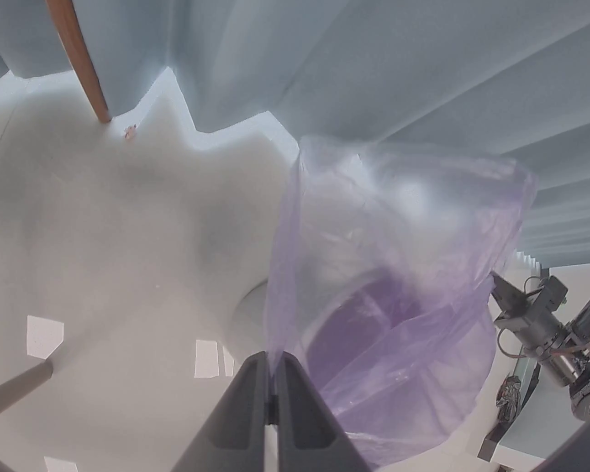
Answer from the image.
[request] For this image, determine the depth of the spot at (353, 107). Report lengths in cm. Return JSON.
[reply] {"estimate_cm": 30.4}
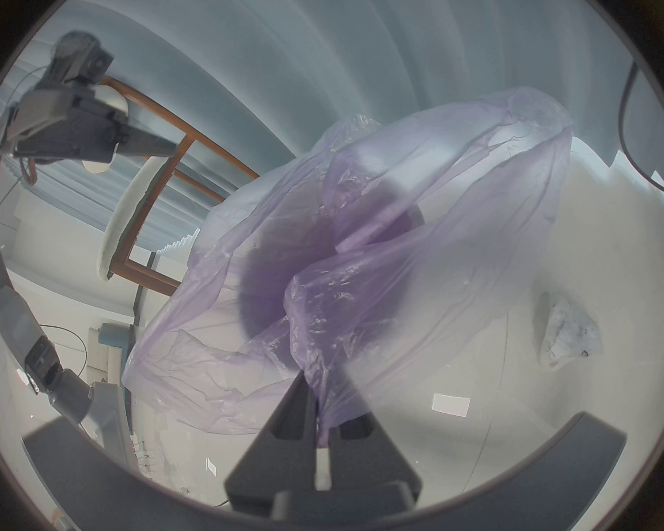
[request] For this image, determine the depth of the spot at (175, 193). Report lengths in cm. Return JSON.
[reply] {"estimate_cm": 65.8}
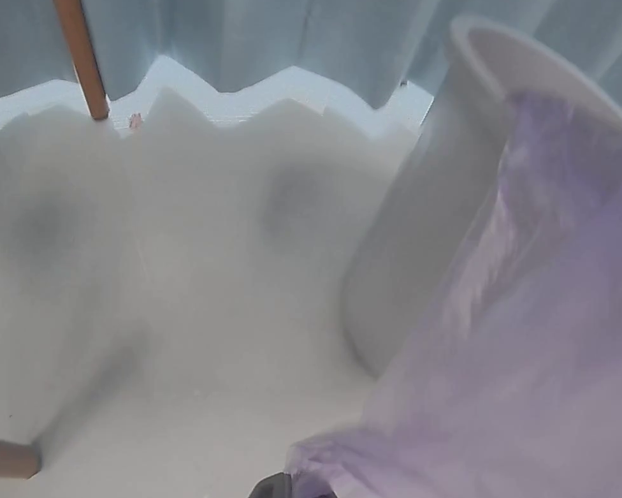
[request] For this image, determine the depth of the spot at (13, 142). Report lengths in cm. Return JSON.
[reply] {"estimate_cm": 34.8}
